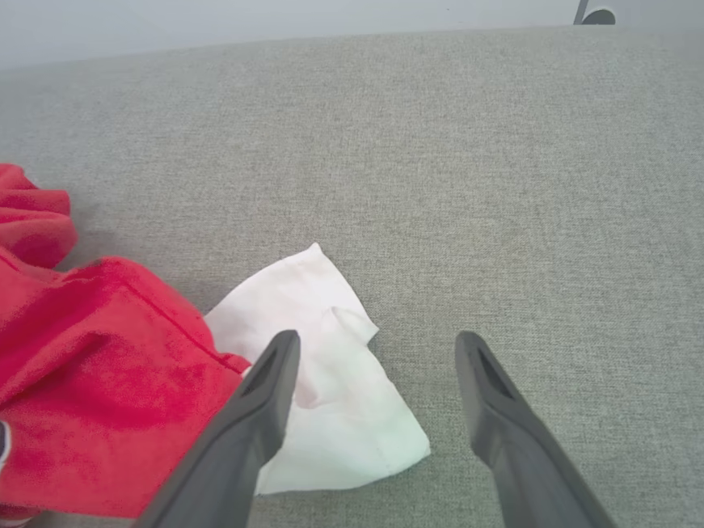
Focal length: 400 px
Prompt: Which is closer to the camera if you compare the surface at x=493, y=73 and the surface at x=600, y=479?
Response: surface at x=600, y=479

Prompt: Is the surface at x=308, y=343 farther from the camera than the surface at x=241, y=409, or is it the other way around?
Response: surface at x=308, y=343

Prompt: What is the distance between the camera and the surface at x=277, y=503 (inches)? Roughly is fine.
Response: 6

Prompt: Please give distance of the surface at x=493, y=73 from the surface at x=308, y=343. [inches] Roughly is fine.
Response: 9

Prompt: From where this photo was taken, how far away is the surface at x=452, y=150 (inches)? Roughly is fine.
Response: 9

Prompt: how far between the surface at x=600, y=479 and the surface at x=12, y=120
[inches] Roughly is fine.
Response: 17

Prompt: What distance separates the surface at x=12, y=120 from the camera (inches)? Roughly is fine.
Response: 12

